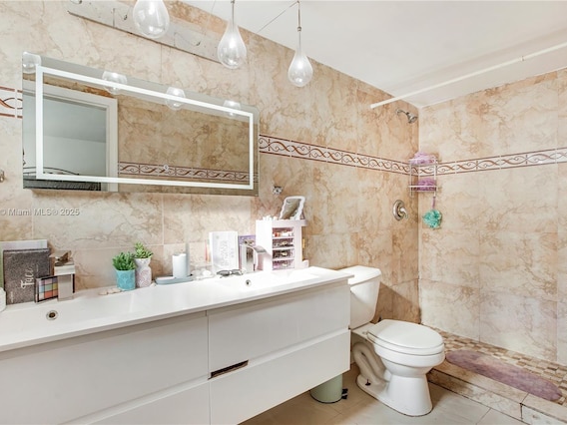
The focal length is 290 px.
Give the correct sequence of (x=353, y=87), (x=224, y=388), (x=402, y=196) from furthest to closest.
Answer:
(x=402, y=196)
(x=353, y=87)
(x=224, y=388)

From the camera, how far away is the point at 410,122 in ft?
9.70

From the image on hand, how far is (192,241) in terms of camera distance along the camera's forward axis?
1535 millimetres

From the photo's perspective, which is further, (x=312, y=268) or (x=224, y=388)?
(x=312, y=268)

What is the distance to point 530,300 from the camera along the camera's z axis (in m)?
2.41

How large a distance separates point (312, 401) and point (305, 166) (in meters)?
1.54

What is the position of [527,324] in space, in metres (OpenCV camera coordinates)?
(1.95, 0.90, 2.42)

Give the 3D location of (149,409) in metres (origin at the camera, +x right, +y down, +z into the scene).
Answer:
(-0.45, 0.67, 0.96)

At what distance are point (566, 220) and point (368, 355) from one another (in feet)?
5.81

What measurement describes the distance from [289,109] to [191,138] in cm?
76

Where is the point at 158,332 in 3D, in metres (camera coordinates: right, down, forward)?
(-0.43, 0.41, 0.98)

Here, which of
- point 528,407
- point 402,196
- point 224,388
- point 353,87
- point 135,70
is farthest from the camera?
point 402,196

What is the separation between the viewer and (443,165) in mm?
2895

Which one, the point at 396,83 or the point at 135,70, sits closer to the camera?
the point at 135,70

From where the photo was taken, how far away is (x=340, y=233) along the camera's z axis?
7.48ft

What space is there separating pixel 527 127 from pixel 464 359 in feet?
6.29

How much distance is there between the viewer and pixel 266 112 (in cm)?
185

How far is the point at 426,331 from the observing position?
1.94 metres

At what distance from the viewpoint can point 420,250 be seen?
304 centimetres

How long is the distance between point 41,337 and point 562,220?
3133 mm

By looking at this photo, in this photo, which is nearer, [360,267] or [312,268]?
[312,268]

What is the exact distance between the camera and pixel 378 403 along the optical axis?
74.4 inches

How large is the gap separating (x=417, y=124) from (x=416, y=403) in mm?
2500
